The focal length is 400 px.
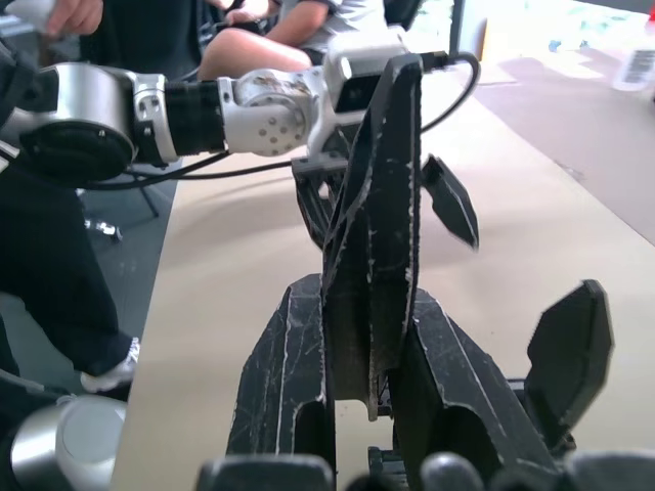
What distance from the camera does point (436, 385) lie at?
59 millimetres

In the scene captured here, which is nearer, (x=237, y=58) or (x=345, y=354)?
(x=345, y=354)

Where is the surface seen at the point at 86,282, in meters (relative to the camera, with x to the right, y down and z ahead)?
(-0.492, 0.064, 0.802)

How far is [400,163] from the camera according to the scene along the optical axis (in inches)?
2.46

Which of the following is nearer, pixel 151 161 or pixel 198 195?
pixel 151 161

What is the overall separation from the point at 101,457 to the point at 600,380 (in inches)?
14.35

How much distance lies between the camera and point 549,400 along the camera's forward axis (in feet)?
0.458

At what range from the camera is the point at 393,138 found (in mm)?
63

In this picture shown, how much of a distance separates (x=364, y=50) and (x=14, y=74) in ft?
0.705

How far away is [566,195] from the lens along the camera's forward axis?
36.9cm

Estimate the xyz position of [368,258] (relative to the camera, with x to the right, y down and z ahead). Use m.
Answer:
(0.006, 0.001, 0.063)

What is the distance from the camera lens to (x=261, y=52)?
1.119m

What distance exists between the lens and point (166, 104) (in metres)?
0.297

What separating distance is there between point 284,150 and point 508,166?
0.767 ft

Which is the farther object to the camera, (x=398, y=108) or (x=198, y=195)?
(x=198, y=195)

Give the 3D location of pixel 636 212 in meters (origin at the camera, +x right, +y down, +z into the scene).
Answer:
(0.261, -0.034, 0.344)

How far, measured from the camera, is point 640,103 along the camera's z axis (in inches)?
19.93

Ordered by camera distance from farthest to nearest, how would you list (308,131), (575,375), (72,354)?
(72,354), (308,131), (575,375)

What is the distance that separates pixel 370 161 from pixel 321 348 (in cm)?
3.0

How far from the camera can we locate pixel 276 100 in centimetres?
30.9

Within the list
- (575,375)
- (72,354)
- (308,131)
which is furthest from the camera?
(72,354)

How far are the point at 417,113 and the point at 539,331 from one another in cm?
11.1

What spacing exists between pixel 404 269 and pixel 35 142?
11.69 inches
